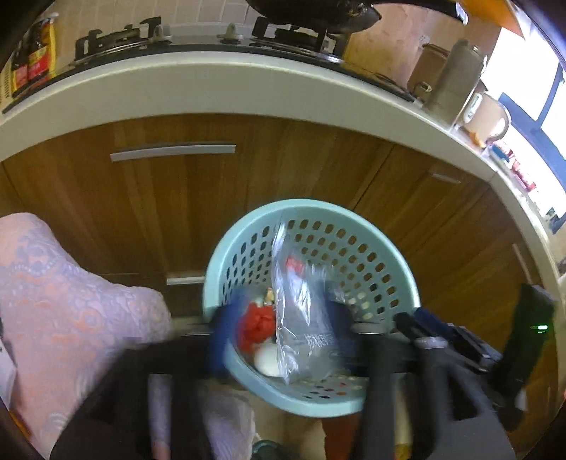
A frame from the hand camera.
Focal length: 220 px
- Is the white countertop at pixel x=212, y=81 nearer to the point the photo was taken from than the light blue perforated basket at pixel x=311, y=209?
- yes
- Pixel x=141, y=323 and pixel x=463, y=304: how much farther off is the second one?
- 35.6 centimeters
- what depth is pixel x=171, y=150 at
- 19.7 centimeters
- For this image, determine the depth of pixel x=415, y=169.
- 33.2 centimeters
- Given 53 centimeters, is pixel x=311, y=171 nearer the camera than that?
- yes
